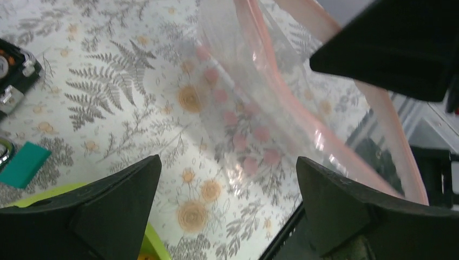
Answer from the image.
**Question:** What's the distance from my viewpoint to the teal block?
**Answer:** 265 millimeters.

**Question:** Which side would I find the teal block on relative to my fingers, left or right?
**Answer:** Left.

